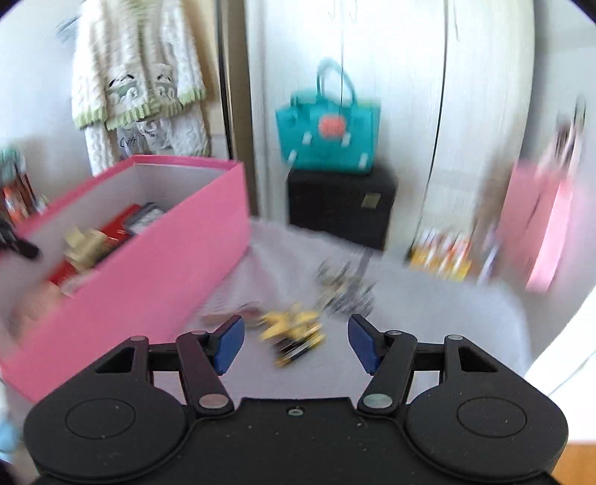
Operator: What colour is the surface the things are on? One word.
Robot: Grey
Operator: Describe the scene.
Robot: A black gripper with blue tips is held over a grey surface with a small yellow-and-black item and a silvery item on it. An open pink box holding assorted things is on the left, and a teal handbag sits on a black box at the back. A knitted garment hangs at the upper left, and a pink bag is on the right.
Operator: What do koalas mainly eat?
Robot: Koalas mainly eat eucalyptus leaves.
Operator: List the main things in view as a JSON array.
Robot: ["pink box", "teal handbag", "black box", "yellow-and-black item", "silvery item", "pink bag", "knitted garment", "black gripper"]
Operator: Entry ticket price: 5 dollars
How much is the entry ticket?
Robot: The entry ticket costs 5 dollars.
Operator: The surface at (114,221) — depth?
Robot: 0.34 m.
